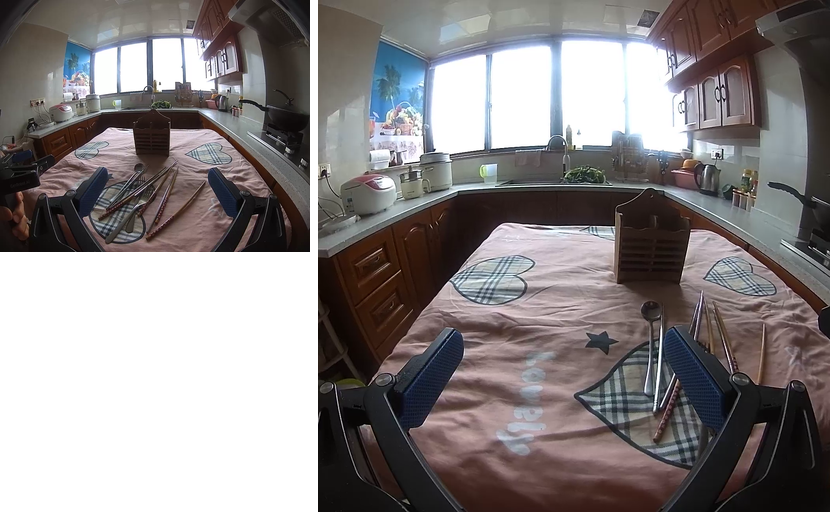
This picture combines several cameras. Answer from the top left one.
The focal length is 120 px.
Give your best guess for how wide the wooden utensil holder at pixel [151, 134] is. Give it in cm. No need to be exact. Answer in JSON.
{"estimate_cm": 15}

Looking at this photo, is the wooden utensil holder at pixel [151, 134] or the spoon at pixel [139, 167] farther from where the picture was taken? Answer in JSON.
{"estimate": "wooden utensil holder"}

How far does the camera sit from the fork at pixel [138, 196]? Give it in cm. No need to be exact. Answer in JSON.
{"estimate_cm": 27}

